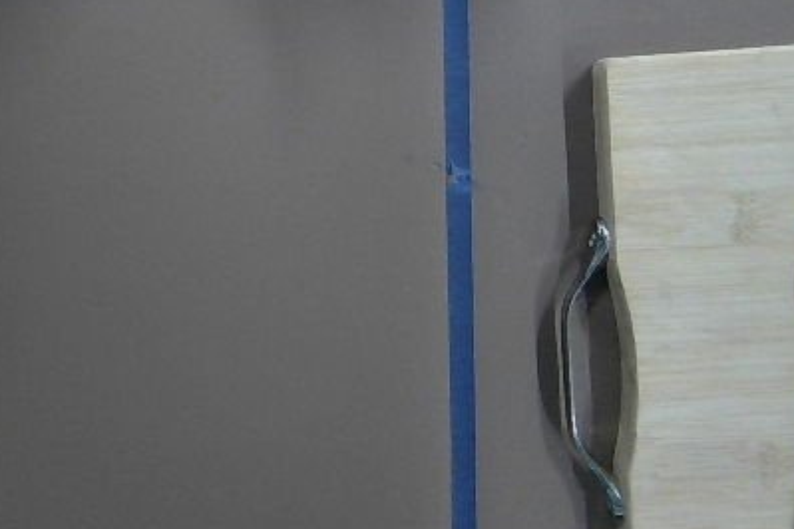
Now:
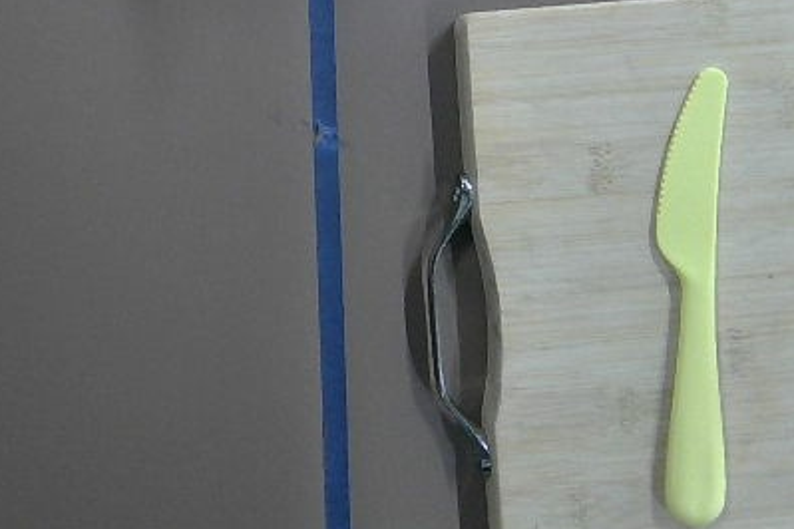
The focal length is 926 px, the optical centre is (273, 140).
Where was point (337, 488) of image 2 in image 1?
[465, 528]
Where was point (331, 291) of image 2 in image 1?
[462, 332]
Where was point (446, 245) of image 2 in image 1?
[581, 291]
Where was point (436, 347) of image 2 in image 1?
[569, 392]
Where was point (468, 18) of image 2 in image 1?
[608, 64]
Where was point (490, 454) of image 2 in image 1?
[623, 503]
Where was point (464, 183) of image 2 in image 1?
[601, 229]
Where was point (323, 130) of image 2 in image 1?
[456, 171]
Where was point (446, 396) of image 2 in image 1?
[579, 443]
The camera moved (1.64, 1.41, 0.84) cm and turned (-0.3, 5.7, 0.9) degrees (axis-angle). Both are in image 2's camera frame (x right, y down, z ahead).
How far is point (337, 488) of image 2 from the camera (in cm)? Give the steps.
Match in image 1: (465, 528)
Lens distortion: small
With the camera's turn undone = (465, 528) rotated by (0.3, -5.7, -0.9) degrees = (376, 514)
Parallax in x = 376 - 337 = 39 px
Pixels from centre = 376 - 273 = 103 px
Depth = (focal length × move right - pixels from centre × move ahead) / parallax = (926 × 1.64 - 103 × 0.84) / 39 = (1518.64 - 86.52) / 39 = 1432.12 / 39 = 36.7 cm
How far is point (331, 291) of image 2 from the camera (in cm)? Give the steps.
Match in image 1: (462, 332)
Lens distortion: small
With the camera's turn undone = (462, 332) rotated by (0.3, -5.7, -0.9) degrees = (370, 322)
Parallax in x = 370 - 331 = 39 px
Pixels from centre = 370 - 273 = 97 px
Depth = (focal length × move right - pixels from centre × move ahead) / parallax = (926 × 1.64 - 97 × 0.84) / 39 = (1518.64 - 81.48) / 39 = 1437.16 / 39 = 36.9 cm
